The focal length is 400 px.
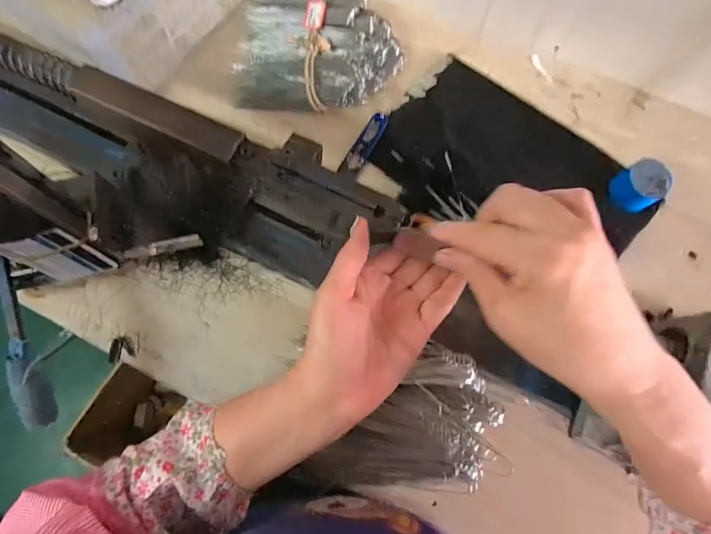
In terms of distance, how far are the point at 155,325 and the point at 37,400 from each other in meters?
0.12

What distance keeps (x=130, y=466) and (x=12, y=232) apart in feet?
0.61

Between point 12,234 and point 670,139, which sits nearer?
point 12,234

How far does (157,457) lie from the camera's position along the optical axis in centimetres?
26.2

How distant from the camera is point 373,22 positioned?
512 mm

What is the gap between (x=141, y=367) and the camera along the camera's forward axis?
41.5 centimetres

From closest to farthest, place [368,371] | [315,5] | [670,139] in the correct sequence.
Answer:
[368,371] < [315,5] < [670,139]

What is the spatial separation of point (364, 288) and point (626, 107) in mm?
493

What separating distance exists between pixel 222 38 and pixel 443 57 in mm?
302

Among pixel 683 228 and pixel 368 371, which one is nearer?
pixel 368 371

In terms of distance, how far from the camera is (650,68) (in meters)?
0.53

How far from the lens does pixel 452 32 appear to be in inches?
21.87

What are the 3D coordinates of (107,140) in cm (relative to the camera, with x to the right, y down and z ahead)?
(-28.1, -14.2, 42.9)

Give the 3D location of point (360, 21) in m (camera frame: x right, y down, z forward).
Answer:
(0.003, -0.314, 0.509)

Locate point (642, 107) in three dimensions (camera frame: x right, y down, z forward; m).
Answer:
(0.375, -0.211, 0.551)

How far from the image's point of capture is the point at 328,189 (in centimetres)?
31.0

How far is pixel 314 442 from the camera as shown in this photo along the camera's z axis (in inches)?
10.58

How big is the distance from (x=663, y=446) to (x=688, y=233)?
416 mm

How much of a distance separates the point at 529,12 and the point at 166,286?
0.56 metres

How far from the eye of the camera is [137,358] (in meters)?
0.42

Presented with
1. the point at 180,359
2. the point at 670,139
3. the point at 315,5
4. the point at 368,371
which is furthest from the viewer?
the point at 670,139

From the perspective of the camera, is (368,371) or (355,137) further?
(355,137)

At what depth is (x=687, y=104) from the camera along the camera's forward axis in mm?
548
